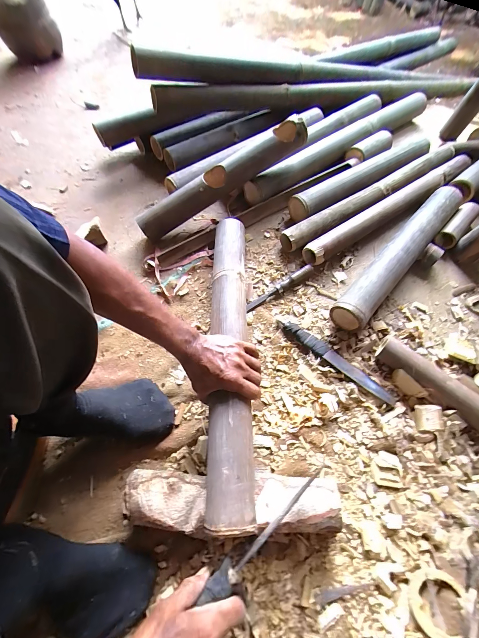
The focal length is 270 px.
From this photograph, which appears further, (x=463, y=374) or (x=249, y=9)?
(x=249, y=9)

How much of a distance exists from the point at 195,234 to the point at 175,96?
384 mm

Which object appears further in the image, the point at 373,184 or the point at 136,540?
the point at 373,184

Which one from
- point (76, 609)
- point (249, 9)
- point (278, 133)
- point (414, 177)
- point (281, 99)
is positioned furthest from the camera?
point (249, 9)

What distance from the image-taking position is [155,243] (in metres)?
0.709

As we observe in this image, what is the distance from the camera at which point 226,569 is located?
32.9 centimetres

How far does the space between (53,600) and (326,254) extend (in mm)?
767

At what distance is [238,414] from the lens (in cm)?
41.5

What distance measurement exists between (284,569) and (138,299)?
1.512 feet

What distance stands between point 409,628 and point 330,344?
1.423ft

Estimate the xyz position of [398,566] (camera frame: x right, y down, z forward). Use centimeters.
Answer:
(24.0, 37.5, 40.1)

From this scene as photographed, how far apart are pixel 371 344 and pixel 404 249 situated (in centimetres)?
23.7

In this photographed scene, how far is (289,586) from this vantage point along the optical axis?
0.395 m

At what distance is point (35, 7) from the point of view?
1026 mm

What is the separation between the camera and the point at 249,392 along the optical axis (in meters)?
0.429

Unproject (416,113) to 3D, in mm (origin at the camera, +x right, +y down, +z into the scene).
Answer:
(651, -756, 974)

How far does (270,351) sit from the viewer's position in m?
0.575

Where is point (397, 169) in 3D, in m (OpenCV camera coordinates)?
(0.459, -0.436, 0.774)

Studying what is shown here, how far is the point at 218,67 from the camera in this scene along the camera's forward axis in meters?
0.682

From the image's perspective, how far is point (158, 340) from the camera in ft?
1.361

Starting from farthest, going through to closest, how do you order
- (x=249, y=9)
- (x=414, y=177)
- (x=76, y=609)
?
(x=249, y=9), (x=414, y=177), (x=76, y=609)

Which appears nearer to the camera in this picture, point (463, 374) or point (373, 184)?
point (463, 374)

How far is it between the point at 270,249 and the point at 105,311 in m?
0.464
